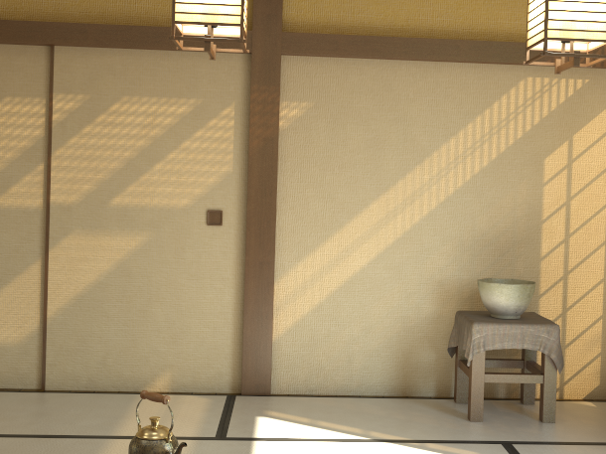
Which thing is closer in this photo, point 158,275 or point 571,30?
point 571,30

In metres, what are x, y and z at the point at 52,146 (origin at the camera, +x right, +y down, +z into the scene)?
(-1.62, -0.52, 5.76)

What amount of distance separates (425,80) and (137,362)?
8.67ft

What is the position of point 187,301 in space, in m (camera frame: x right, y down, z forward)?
(-0.75, 0.49, 5.83)

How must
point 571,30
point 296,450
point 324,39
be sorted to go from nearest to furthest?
point 571,30 < point 296,450 < point 324,39

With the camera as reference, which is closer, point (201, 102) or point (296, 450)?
point (296, 450)

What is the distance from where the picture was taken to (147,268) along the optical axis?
19.1ft

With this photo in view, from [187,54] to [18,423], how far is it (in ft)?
8.13

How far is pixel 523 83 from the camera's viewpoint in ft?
19.0

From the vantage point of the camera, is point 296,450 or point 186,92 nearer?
point 296,450

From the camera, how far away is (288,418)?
5220mm

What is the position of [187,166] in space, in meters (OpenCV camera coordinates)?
(-0.75, -0.40, 5.78)

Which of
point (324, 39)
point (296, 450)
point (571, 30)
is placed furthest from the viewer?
point (324, 39)

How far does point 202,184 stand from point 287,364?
131 centimetres

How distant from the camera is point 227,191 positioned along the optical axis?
5795mm

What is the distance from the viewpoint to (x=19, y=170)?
228 inches

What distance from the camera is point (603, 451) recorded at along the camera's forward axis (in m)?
4.69

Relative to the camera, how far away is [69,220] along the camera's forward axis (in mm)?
5785

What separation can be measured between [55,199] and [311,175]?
1.66 meters

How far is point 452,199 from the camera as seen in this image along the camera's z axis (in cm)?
582

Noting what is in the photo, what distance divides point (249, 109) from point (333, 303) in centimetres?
139

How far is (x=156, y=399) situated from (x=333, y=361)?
288 centimetres

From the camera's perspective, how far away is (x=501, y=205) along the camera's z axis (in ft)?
19.1
